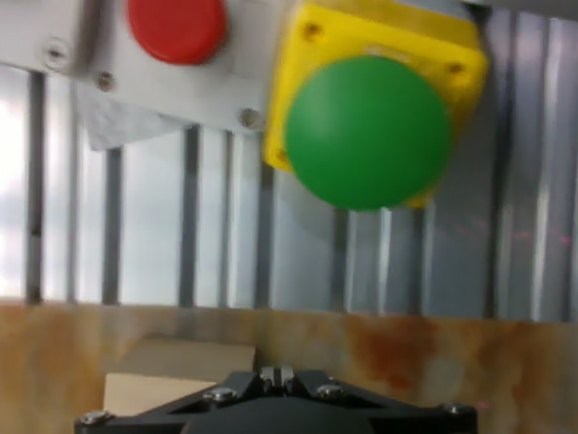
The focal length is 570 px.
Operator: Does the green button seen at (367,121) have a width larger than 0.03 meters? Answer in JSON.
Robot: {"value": true}
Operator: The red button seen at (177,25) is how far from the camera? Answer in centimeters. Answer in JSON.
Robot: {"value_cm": 19.6}
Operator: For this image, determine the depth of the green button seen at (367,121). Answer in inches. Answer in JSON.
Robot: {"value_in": 7.8}
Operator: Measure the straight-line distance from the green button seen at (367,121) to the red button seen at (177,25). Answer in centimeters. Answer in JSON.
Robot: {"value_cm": 7.3}
